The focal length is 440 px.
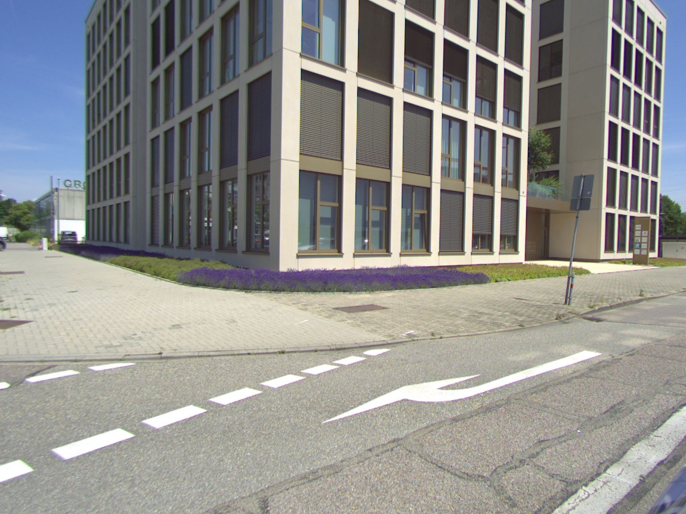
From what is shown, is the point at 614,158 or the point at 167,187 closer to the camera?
the point at 167,187

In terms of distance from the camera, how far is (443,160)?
2170 centimetres

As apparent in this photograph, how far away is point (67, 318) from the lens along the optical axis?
26.9ft

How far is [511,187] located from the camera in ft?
81.8

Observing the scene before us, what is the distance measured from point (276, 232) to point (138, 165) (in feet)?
68.8

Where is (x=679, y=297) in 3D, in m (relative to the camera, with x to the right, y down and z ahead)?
(11.13, 1.28, 14.27)

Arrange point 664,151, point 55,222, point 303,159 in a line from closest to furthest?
point 303,159, point 664,151, point 55,222

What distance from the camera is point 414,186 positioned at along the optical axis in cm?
1999

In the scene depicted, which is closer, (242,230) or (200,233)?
(242,230)

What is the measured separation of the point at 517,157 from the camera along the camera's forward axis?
25.6 m

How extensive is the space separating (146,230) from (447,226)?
63.2ft

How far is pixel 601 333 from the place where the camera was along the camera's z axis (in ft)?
26.7

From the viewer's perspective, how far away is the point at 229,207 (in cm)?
2020

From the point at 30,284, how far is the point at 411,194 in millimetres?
14652

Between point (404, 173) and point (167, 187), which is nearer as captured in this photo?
point (404, 173)

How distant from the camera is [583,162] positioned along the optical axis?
3449 centimetres

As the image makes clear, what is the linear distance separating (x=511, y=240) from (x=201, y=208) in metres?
17.7

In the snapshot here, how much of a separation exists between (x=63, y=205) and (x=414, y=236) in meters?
59.4

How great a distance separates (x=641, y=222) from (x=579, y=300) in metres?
25.7

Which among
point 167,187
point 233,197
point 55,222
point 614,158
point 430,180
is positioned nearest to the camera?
point 233,197

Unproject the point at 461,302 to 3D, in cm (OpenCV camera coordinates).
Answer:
(316, 117, 1155)

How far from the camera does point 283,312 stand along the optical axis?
30.4ft

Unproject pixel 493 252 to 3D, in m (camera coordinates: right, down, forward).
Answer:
(8.33, -0.26, 23.89)
